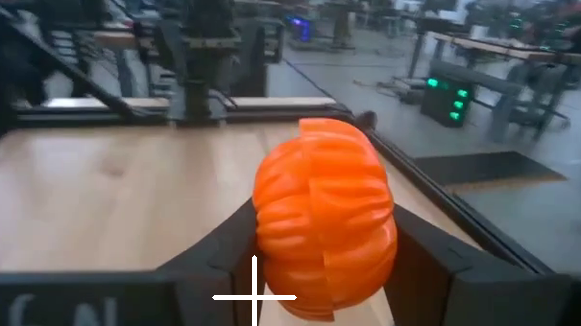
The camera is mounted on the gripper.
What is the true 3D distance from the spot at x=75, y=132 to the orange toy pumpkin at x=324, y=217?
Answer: It comes to 0.71 metres.
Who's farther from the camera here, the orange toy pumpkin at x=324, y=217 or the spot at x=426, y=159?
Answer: The farther one is the spot at x=426, y=159.
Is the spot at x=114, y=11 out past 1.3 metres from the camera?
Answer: Yep.
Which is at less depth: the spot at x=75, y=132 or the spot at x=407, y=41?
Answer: The spot at x=75, y=132 is nearer.
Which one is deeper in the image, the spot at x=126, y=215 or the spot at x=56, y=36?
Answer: Looks like the spot at x=56, y=36.
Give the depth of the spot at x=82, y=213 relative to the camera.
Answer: The camera is 0.42 metres from the spot at x=82, y=213.
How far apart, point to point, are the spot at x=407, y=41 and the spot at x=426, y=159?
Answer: They're about 2.45 metres apart.
